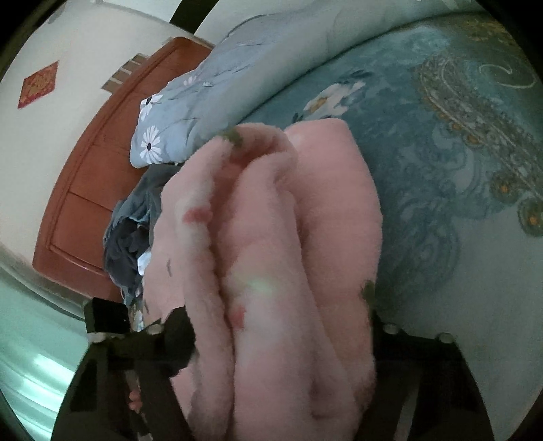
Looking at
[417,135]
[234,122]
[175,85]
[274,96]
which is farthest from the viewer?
[175,85]

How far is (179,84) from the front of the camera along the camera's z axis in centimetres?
62.3

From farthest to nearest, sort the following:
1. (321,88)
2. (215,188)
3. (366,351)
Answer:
(321,88), (215,188), (366,351)

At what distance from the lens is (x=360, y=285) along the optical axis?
7.8cm

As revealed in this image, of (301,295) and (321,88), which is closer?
(301,295)

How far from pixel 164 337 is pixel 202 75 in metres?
0.89

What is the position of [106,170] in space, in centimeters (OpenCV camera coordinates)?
(-68.9, -26.5, 65.5)

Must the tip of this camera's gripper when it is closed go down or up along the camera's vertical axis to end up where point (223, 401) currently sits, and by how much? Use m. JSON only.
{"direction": "down", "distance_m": 0.025}

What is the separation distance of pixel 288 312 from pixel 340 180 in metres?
0.07

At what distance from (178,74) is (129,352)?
4.230ft

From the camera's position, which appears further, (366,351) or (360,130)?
(360,130)

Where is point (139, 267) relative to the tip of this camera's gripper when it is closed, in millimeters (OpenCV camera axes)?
(-347, 56, 347)

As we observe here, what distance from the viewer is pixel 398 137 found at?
12.0cm

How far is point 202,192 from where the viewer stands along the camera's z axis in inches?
3.20

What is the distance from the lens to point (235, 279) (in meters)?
0.07

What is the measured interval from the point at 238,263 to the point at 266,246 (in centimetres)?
1.2

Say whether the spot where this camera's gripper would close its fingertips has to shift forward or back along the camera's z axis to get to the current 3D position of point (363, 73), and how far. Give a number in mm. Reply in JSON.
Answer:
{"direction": "forward", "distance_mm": 46}

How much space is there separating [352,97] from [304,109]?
8.3cm

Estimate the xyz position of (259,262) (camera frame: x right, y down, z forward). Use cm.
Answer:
(-0.3, 1.0, 7.0)

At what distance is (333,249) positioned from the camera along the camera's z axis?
0.09 metres

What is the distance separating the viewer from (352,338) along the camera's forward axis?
66 millimetres

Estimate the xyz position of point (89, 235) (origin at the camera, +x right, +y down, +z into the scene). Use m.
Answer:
(-0.730, 0.012, 0.616)

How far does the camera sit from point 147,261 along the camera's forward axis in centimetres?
48.5

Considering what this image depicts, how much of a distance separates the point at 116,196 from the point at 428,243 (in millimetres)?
951

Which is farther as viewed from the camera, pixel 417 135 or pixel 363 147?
pixel 363 147

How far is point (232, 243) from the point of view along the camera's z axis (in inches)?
3.10

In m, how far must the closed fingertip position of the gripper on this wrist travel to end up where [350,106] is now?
0.19
